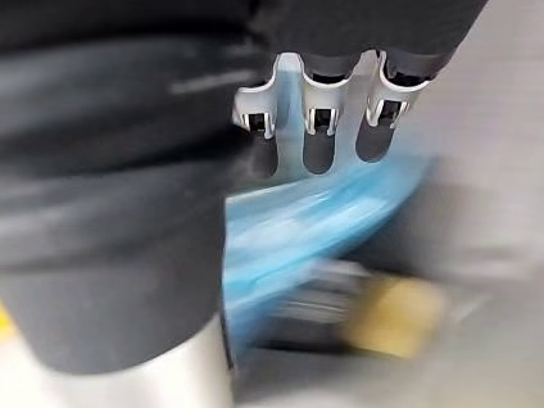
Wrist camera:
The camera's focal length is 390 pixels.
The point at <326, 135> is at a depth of 18.0 centimetres.
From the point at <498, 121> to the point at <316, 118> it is 55.4 centimetres.
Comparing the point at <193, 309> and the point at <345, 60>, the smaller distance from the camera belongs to the point at <193, 309>.
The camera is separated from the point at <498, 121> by 59.7 centimetres.
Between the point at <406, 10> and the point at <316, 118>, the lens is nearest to the point at <406, 10>.
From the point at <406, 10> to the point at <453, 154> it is 62.4 centimetres.
